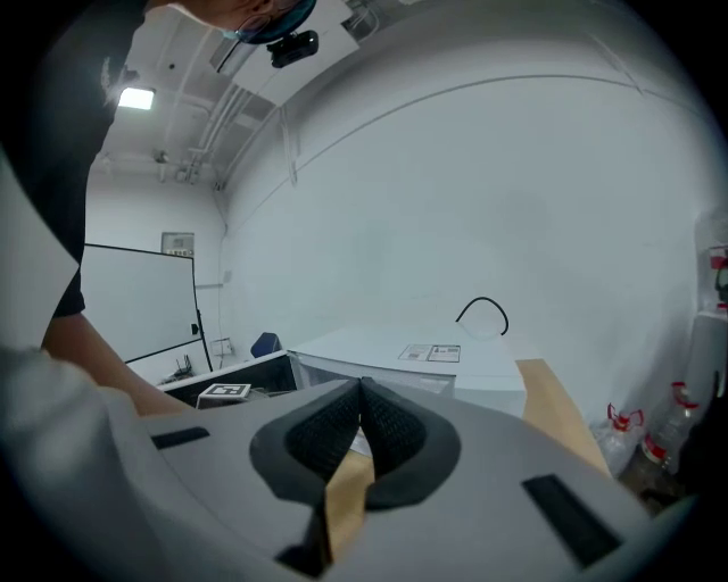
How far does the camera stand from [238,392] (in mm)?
187

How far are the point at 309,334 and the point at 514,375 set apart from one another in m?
1.14

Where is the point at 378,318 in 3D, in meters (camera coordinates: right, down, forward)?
(0.069, 0.137, 0.838)

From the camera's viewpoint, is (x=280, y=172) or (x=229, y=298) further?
(x=229, y=298)

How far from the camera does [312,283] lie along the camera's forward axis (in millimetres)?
1060

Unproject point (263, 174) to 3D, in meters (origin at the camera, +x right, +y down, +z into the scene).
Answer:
(-0.977, -1.133, 1.335)

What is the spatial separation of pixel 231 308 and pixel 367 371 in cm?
243.6

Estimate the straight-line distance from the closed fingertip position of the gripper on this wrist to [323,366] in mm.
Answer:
227

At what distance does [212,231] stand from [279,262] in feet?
5.31

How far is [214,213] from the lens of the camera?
180.9 centimetres

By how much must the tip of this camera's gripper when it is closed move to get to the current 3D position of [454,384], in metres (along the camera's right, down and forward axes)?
(0.105, 0.049, 0.054)

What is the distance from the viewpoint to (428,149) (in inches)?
24.71

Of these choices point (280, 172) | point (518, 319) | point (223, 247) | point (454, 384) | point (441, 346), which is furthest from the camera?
point (223, 247)

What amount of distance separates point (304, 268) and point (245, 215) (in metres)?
1.21

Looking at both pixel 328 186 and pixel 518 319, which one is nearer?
pixel 518 319

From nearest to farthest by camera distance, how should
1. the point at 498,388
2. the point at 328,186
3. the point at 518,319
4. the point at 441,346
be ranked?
1. the point at 498,388
2. the point at 441,346
3. the point at 518,319
4. the point at 328,186

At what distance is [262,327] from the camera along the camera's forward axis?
1495mm

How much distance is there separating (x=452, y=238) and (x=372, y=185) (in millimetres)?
474

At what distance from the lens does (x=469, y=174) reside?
1.841ft

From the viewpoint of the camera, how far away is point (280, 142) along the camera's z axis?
1179mm

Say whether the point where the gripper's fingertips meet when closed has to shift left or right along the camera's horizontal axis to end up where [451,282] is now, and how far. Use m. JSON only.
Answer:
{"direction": "right", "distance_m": 0.358}

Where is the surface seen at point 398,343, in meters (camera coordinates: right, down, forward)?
(0.066, 0.101, 0.318)

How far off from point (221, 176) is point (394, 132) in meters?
2.45

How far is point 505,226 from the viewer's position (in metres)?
0.52

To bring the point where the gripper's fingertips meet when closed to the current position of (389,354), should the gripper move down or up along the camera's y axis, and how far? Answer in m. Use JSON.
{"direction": "down", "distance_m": 0.051}

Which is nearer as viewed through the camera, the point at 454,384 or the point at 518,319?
the point at 454,384

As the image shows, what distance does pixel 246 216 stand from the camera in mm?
1539
